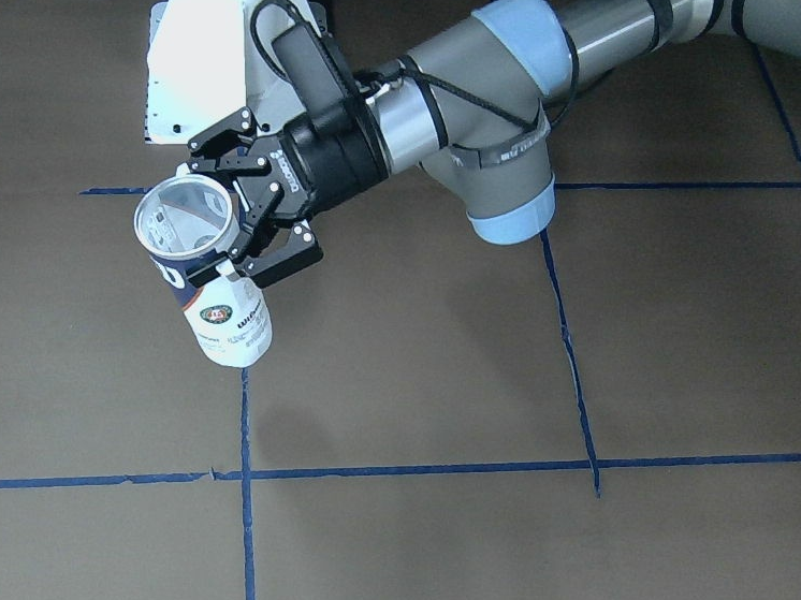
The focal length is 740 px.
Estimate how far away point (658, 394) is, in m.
0.899
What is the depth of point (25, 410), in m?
0.854
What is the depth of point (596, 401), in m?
0.892
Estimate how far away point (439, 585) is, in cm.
79.5
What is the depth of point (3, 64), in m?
1.069
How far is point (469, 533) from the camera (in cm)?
81.9
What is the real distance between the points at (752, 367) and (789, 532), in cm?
20.7
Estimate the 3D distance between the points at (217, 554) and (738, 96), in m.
1.022
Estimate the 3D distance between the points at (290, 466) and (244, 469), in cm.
5.2
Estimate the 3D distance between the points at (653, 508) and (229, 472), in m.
0.483
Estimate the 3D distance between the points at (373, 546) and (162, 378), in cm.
31.3
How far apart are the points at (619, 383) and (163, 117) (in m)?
0.693
